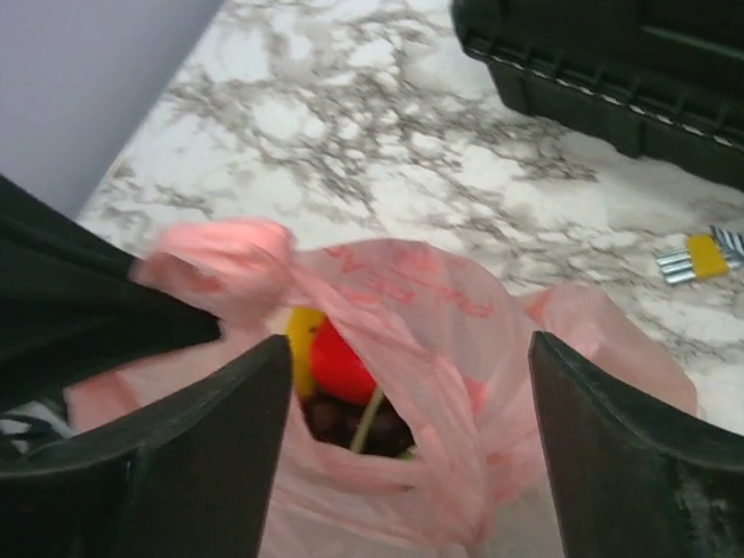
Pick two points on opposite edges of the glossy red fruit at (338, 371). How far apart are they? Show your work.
Physical span ≈ 5.5 cm
Opposite edges: (314, 340), (364, 404)
Span in the image = √((364 - 314)² + (404 - 340)²) = 81 px
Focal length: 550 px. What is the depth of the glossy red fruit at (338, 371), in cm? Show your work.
Distance = focal length · physical span / span in the image = 550 · 5.5 / 81 = 37.3 cm
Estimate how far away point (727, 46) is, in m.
0.287
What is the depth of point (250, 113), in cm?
61.9
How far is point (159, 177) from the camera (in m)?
0.631
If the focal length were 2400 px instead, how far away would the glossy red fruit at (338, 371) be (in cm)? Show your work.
Distance = focal length · physical span / span in the image = 2400 · 5.5 / 81 = 163.0 cm
